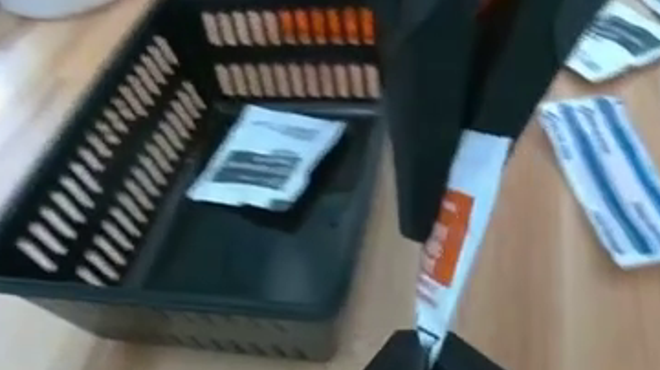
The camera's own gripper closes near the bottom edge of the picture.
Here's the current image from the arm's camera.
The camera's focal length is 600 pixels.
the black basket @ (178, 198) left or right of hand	left
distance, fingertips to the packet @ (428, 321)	1 cm
